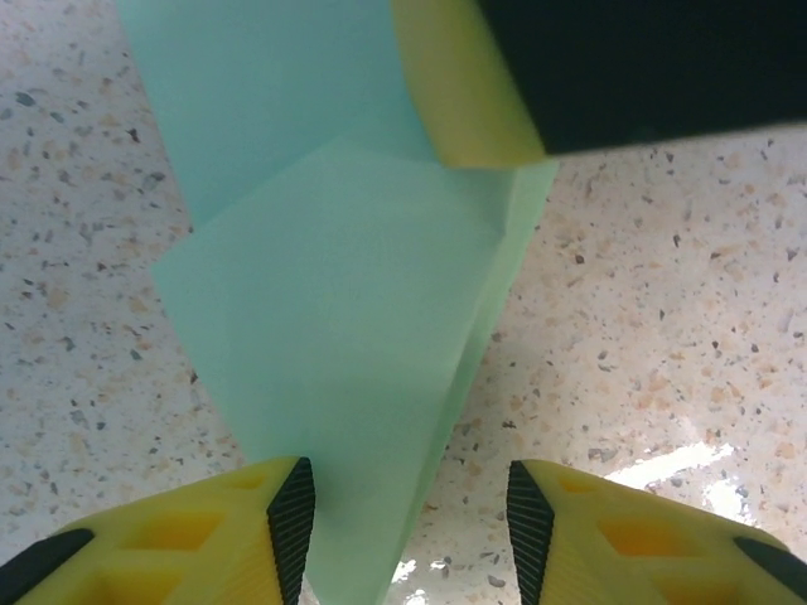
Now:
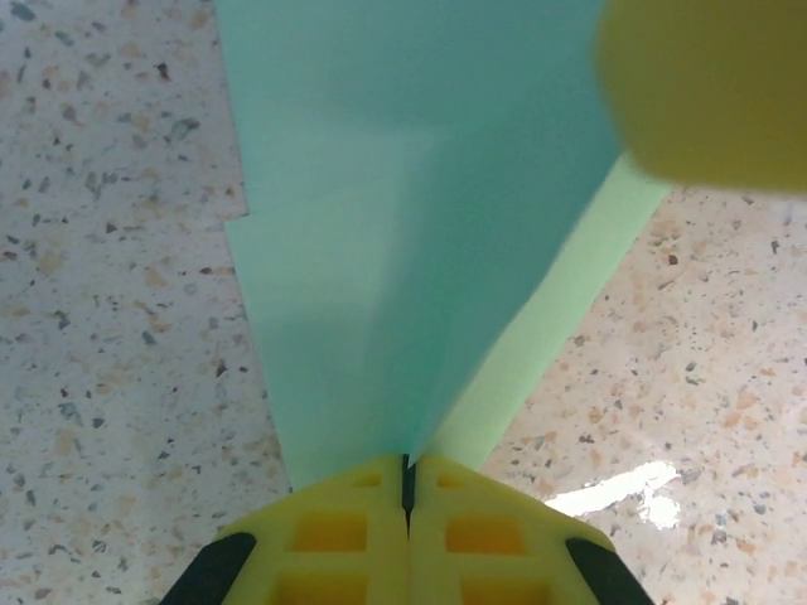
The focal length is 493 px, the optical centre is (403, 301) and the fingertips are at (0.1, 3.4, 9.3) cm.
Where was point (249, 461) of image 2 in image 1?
[221, 453]
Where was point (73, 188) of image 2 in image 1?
[71, 237]
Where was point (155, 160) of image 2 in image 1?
[132, 209]
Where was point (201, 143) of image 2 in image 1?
[167, 191]
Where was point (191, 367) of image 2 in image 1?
[170, 377]
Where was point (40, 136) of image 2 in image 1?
[44, 197]
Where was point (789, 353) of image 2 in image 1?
[697, 338]
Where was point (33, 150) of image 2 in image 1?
[39, 209]
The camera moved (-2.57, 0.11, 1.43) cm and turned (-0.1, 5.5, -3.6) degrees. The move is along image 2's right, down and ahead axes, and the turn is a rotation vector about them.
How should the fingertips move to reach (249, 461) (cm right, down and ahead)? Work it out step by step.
Match in image 1: (221, 453)
Lens distortion: small
Without the rotation = (221, 453) rotated by (0.1, -5.5, 3.6) degrees = (155, 445)
Parallax in x = 155 - 249 = -94 px
Pixels from centre = 155 - 403 = -248 px
Depth = (focal length * move right - pixels from centre * move ahead) / parallax = (493 * (-2.57) - (-248) * 1.43) / (-94) = (-1267.01 - (-354.64)) / (-94) = -912.37 / (-94) = 9.7 cm
Right of the camera = (x - centre x) * depth / focal length = (249 - 403) * 9.7 / 493 = -3.0 cm
Down from the camera = (y - centre y) * depth / focal length = (461 - 301) * 9.7 / 493 = 3.1 cm
Offset = (right, down, depth) - fingertips = (-3.0, 3.1, 9.7) - (0.1, 3.4, 9.3) = (-3.1, -0.3, 0.4) cm
Would the fingertips close on that exact spot? maybe
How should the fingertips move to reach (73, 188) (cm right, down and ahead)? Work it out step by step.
Match in image 1: (71, 237)
Lens distortion: small
Without the rotation = (71, 237) rotated by (0.1, -5.5, 3.6) degrees = (2, 208)
Parallax in x = 2 - 73 = -71 px
Pixels from centre = 2 - 403 = -401 px
Depth = (focal length * move right - pixels from centre * move ahead) / parallax = (493 * (-2.57) - (-401) * 1.43) / (-71) = (-1267.01 - (-573.43)) / (-71) = -693.58 / (-71) = 9.8 cm
Right of the camera = (x - centre x) * depth / focal length = (73 - 403) * 9.8 / 493 = -6.6 cm
Down from the camera = (y - centre y) * depth / focal length = (188 - 301) * 9.8 / 493 = -2.2 cm
Offset = (right, down, depth) - fingertips = (-6.6, -2.2, 9.8) - (0.1, 3.4, 9.3) = (-6.7, -5.6, 0.5) cm
Would the fingertips close on that exact spot? no
